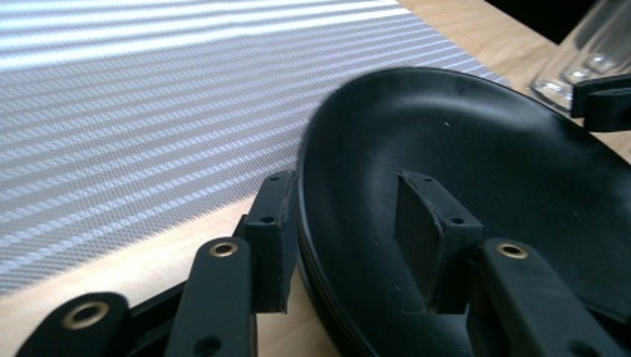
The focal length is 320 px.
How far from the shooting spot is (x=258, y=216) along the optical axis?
3.00 inches

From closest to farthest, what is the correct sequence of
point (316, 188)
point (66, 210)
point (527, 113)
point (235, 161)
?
1. point (316, 188)
2. point (66, 210)
3. point (235, 161)
4. point (527, 113)

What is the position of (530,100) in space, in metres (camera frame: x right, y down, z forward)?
(0.145, -0.053, 0.216)

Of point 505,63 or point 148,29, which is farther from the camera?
point 505,63

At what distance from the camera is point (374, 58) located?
1.002ft

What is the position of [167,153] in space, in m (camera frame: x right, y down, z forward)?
(-0.086, -0.015, 0.186)

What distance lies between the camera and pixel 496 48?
1.260 feet

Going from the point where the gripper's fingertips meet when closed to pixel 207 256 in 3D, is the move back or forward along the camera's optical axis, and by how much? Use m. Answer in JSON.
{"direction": "back", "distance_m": 0.047}

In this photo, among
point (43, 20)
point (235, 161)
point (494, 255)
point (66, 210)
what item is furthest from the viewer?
point (43, 20)

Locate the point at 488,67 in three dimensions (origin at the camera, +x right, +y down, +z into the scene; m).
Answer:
(0.187, -0.121, 0.346)

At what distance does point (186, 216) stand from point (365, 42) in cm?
24.9

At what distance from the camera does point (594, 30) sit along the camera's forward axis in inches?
10.66

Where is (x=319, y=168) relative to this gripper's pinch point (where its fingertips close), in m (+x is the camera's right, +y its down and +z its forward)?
(-0.009, -0.011, 0.030)

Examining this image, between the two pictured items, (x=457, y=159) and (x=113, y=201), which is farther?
(x=457, y=159)

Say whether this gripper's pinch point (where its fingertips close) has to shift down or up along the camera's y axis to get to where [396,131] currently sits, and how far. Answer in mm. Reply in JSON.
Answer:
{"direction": "up", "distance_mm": 35}

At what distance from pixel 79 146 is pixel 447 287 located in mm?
195

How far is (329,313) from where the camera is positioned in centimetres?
9.3

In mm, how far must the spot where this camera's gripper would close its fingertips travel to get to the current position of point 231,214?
82

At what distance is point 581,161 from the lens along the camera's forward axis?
0.202m

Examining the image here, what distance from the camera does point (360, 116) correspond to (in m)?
0.185

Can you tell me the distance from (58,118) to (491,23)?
0.497 meters

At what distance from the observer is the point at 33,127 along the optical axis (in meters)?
0.178

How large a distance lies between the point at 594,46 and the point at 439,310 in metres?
0.323

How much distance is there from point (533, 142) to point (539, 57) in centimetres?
26.4

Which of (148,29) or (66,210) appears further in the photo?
(148,29)

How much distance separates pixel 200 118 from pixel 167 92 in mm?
33

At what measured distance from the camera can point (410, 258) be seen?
89mm
